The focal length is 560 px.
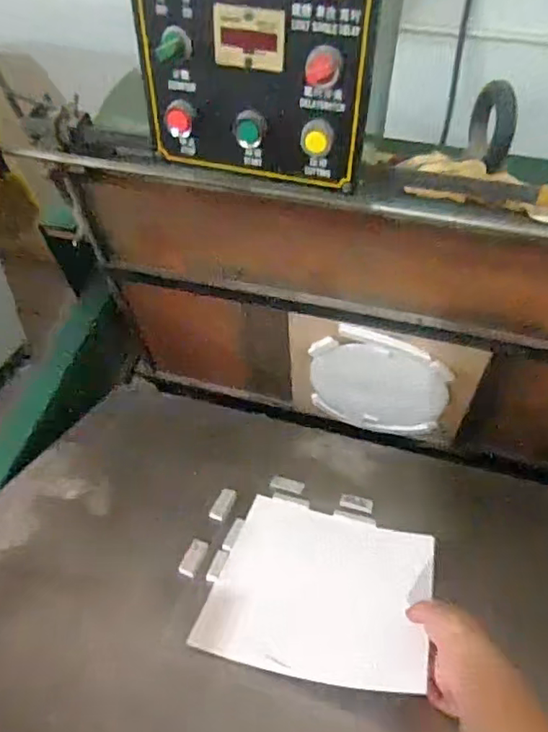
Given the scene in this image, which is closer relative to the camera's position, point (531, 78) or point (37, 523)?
point (37, 523)

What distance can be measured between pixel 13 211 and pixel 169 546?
154.5 cm

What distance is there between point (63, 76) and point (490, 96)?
1.984 metres

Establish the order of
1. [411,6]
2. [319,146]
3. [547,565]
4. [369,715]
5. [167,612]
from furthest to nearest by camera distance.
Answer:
[411,6]
[547,565]
[167,612]
[369,715]
[319,146]

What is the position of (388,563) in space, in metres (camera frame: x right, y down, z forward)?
(0.148, 0.255, 0.725)

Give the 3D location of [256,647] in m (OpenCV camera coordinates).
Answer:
(-0.019, 0.310, 0.618)

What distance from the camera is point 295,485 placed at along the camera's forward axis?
0.863 meters

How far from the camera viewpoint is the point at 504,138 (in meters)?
0.750

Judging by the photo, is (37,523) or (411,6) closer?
(37,523)

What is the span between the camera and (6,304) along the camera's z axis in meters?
1.988

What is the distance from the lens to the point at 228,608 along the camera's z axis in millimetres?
663

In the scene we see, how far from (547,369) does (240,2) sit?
0.775 metres

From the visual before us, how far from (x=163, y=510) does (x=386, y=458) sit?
375 mm

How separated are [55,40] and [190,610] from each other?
86.63 inches

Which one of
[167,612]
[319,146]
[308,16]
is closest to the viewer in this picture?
[308,16]

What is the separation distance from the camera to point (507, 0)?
1.663 m

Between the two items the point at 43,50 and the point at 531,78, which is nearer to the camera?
the point at 531,78

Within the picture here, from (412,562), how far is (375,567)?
1.98 inches

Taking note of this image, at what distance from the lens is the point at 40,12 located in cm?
204.5

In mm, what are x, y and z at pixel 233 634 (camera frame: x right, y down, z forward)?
(-46, 302, 633)

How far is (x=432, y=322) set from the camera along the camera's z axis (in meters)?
0.852

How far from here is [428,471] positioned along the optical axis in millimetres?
898

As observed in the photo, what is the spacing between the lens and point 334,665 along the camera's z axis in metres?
0.597
